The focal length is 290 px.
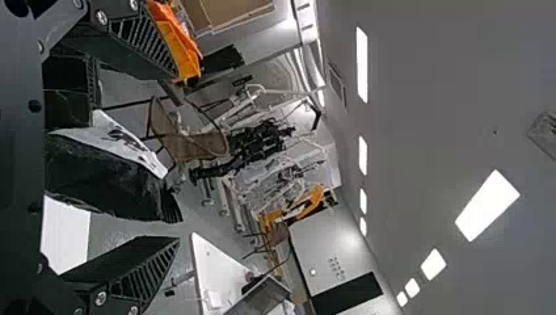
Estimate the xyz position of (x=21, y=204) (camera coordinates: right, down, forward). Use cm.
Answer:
(-7.0, 1.3, 7.6)

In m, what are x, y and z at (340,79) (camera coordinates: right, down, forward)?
(1.124, -1.494, 5.539)

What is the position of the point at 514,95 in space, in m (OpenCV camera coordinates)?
(1.634, -0.429, 1.986)

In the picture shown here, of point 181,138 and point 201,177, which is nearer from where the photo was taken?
point 181,138

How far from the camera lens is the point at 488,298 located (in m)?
3.39

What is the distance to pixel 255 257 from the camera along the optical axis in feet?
15.20

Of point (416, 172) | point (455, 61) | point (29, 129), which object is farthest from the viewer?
point (416, 172)

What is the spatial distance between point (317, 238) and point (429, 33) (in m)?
6.80

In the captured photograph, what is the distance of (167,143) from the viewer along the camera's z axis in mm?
1962

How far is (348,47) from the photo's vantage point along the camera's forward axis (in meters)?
4.62

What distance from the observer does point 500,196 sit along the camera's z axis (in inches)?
92.80

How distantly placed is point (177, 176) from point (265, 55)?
3.02 meters

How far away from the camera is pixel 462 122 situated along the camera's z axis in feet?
8.69

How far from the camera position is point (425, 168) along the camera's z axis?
3.70 m

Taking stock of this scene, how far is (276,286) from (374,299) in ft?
27.29

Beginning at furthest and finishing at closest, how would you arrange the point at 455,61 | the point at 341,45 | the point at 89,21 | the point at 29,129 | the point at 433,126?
the point at 341,45 > the point at 433,126 > the point at 455,61 > the point at 89,21 > the point at 29,129

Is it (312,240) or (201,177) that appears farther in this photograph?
(312,240)

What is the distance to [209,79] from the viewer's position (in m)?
4.72

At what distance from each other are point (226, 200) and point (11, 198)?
4.29 meters

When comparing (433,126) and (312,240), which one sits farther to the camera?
(312,240)

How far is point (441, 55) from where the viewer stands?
8.426ft

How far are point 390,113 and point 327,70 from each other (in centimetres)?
224.7

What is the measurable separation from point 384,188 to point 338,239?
11.142ft
